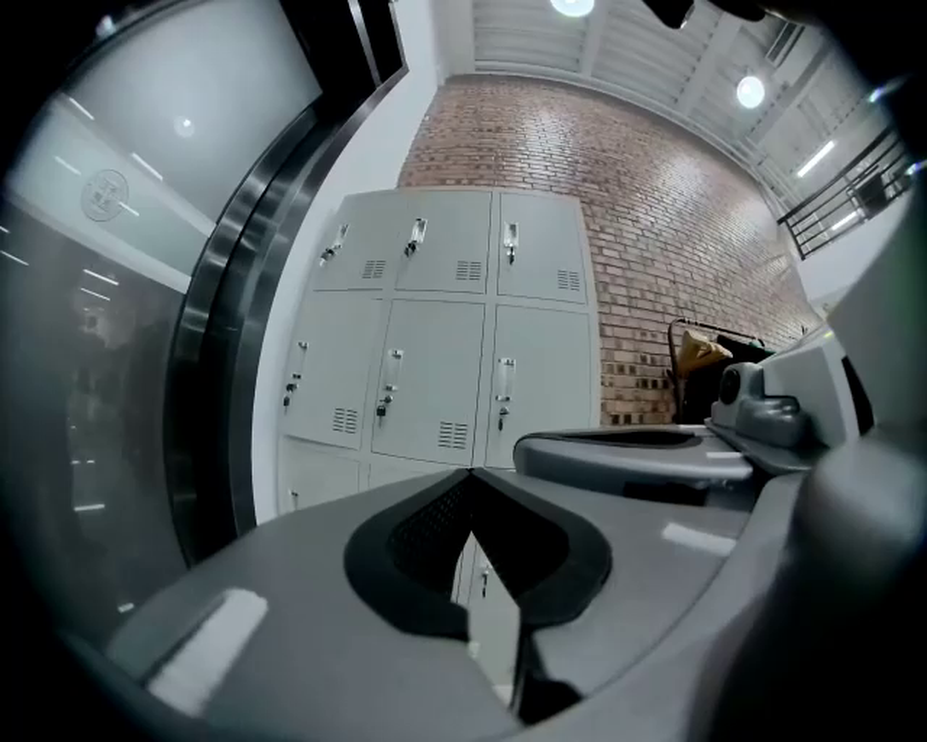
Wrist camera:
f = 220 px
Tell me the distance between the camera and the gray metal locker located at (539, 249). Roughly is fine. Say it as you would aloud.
Five hundred ninety-five millimetres
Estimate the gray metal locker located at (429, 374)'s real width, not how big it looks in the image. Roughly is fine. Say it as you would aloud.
Two hundred fifty-five millimetres
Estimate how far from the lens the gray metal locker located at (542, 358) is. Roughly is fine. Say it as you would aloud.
Five hundred forty-one millimetres
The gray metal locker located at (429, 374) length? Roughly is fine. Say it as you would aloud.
Four hundred nine millimetres
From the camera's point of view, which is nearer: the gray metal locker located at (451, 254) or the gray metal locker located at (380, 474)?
The gray metal locker located at (380, 474)
